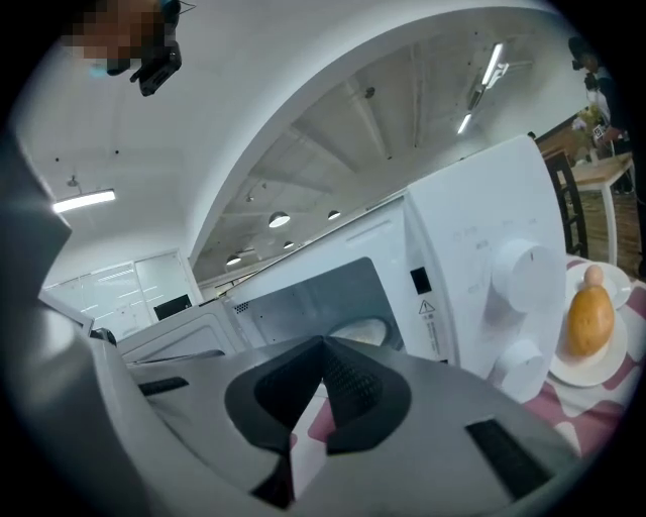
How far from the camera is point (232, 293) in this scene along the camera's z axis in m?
0.249

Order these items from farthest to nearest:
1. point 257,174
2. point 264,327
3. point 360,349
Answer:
point 257,174
point 264,327
point 360,349

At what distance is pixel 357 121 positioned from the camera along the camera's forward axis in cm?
238.1

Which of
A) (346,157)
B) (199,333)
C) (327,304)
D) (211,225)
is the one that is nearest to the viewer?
(199,333)

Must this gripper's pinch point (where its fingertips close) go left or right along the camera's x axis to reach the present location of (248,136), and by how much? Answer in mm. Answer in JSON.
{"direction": "left", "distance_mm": 629}

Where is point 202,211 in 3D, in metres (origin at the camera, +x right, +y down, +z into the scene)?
(-1.640, -0.666, 1.765)

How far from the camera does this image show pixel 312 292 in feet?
1.604

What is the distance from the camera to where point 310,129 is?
89.43 inches

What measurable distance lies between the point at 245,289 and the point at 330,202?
5204mm

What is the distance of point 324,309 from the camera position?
487 mm

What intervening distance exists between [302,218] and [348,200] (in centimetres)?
188.7

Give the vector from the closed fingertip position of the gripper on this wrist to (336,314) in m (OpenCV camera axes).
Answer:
(0.060, 0.124, 0.361)

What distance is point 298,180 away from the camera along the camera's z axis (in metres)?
3.633

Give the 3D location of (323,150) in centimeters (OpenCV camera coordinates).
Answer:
(7.6, -237.8, 293.3)

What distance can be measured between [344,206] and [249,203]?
2.947 metres

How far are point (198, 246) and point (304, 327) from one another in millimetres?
2894

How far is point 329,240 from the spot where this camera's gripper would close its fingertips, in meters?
0.078

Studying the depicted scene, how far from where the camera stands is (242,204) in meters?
3.263

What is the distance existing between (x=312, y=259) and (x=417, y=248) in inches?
3.72

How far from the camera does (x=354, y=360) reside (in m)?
0.070

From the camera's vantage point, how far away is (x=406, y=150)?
140.61 inches

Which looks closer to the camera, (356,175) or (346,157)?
(346,157)

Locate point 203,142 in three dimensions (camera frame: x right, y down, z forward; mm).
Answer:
(-1536, -1535, 1413)

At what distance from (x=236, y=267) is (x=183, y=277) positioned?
3.201 meters

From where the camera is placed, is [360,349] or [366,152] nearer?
[360,349]

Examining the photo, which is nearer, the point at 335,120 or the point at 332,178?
the point at 335,120

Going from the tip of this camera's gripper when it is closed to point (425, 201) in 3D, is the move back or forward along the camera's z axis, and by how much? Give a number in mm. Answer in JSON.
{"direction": "back", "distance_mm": 37}
